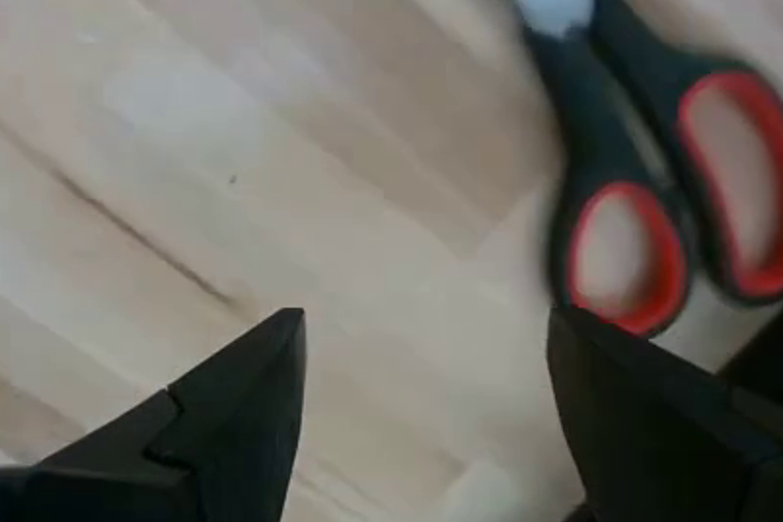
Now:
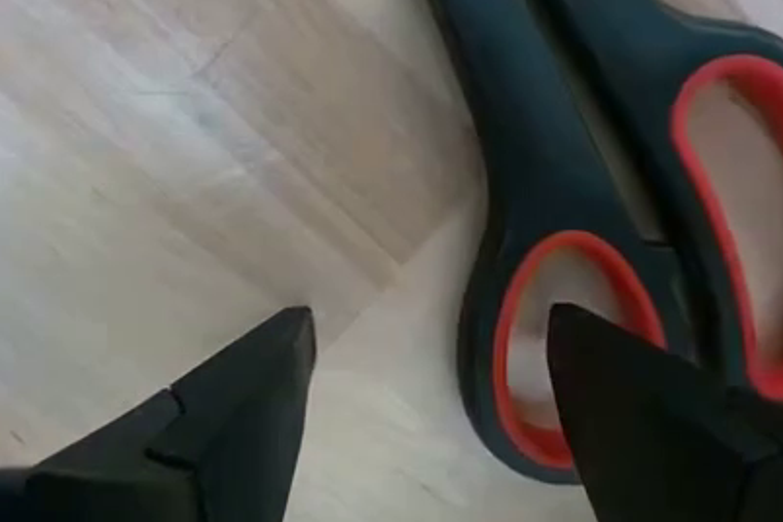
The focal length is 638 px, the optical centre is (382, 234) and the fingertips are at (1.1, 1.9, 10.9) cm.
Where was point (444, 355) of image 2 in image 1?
[537, 268]
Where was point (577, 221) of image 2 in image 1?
[621, 176]
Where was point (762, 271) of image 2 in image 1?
[746, 209]
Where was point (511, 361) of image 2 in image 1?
[583, 274]
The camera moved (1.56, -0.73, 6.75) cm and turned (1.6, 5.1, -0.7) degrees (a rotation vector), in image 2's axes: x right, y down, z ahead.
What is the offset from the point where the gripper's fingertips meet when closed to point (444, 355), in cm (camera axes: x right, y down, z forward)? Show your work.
Same point in image 1: (537, 268)
Lens distortion: small
Without the rotation = (537, 268) rotated by (-1.6, -5.1, 0.7) degrees = (478, 287)
Disparity in y = 287 - 355 = -68 px
Pixels from centre = 287 - 234 = 53 px
Depth = (focal length × move down - pixels from centre × move ahead) / disparity = (638 × (-0.73) - 53 × 6.75) / (-68) = (-465.74 - 357.75) / (-68) = -823.49 / (-68) = 12.1 cm
Right of the camera = (x - centre x) × depth / focal length = (444 - 382) × 12.1 / 638 = 1.2 cm
Down from the camera = (y - centre y) × depth / focal length = (355 - 234) × 12.1 / 638 = 2.3 cm
From the fingertips = (right, down, depth) - fingertips = (1.2, 2.3, 12.1) - (1.1, 1.9, 10.9) = (0.1, 0.4, 1.2) cm
Would closing now pinch that exact spot? maybe
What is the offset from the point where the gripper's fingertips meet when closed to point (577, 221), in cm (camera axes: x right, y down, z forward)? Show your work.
Same point in image 1: (621, 176)
Lens distortion: small
Without the rotation = (621, 176) rotated by (-1.6, -5.1, 0.7) degrees = (558, 198)
Disparity in y = 198 - 221 = -23 px
Pixels from centre = 198 - 234 = -36 px
Depth = (focal length × move down - pixels from centre × move ahead) / disparity = (638 × (-0.73) - (-36) × 6.75) / (-23) = (-465.74 - (-243)) / (-23) = -222.74 / (-23) = 9.7 cm
Right of the camera = (x - centre x) × depth / focal length = (577 - 382) × 9.7 / 638 = 3.0 cm
Down from the camera = (y - centre y) × depth / focal length = (221 - 234) × 9.7 / 638 = -0.2 cm
From the fingertips = (right, down, depth) - fingertips = (3.0, -0.2, 9.7) - (1.1, 1.9, 10.9) = (1.9, -2.1, -1.2) cm
Would closing now pinch that exact spot? no
